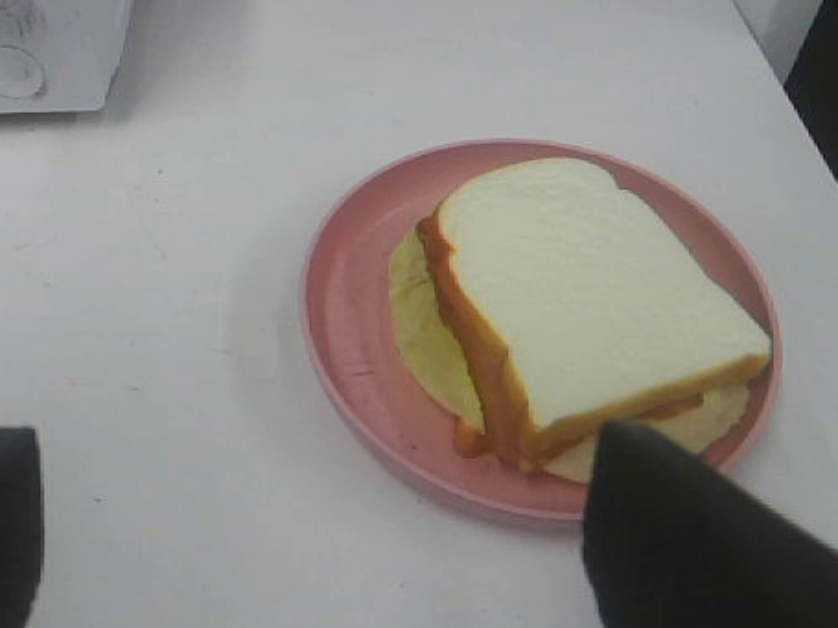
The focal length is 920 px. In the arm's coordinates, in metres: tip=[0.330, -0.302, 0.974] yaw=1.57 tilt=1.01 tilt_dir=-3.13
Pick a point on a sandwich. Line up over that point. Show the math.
Sandwich: pixel (590, 288)
Spot straight below the gripper: below the image
Gap right in the image ≈ 0.117 m
Gap up in the image ≈ 0.172 m
Image right, in the arm's axes = (cos(yaw), sin(yaw)) = (cos(1.57), sin(1.57)) = (0.001, 1.000)
Image up, in the arm's axes = (-sin(yaw), cos(yaw)) = (-1.000, 0.001)
Move = gap right · image right + gap up · image up = 0.117 · (0.001, 1.000) + 0.172 · (-1.000, 0.001) = (-0.172, 0.117) m
New position = tip + move = (0.330, -0.302) + (-0.172, 0.117) = (0.158, -0.185) m
Length of the move = √((-0.172)² + 0.117²) = 0.208 m
Lined up to begin with (within 0.02 m)? 0.208 ≥ 0.02, so no
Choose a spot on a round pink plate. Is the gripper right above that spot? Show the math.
Round pink plate: pixel (343, 308)
Spot straight below the gripper: below the image
Gap right in the image ≈ 0.015 m
Gap up in the image ≈ 0.196 m
Image right, in the arm's axes = (cos(yaw), sin(yaw)) = (cos(1.57), sin(1.57)) = (0.001, 1.000)
Image up, in the arm's axes = (-sin(yaw), cos(yaw)) = (-1.000, 0.001)
Move = gap right · image right + gap up · image up = 0.015 · (0.001, 1.000) + 0.196 · (-1.000, 0.001) = (-0.196, 0.015) m
New position = tip + move = (0.330, -0.302) + (-0.196, 0.015) = (0.134, -0.287) m
Length of the move = √((-0.196)² + 0.015²) = 0.197 m
Lined up (within 0.02 m)? 0.197 ≥ 0.02, so no
